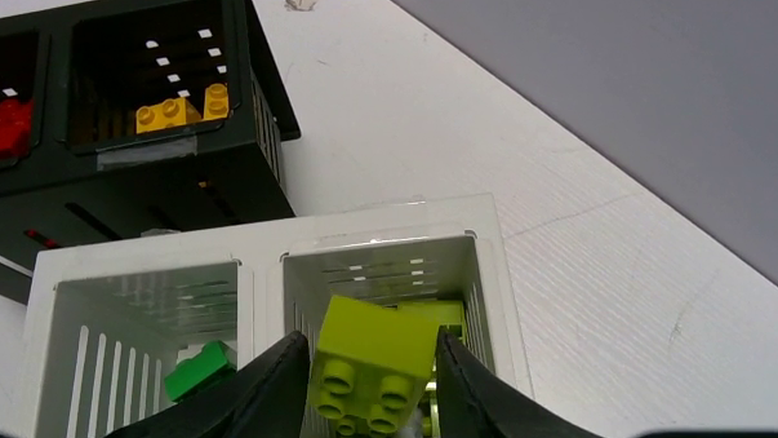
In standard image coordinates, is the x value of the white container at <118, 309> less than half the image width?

yes

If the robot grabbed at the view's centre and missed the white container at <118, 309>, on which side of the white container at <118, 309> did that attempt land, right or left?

right

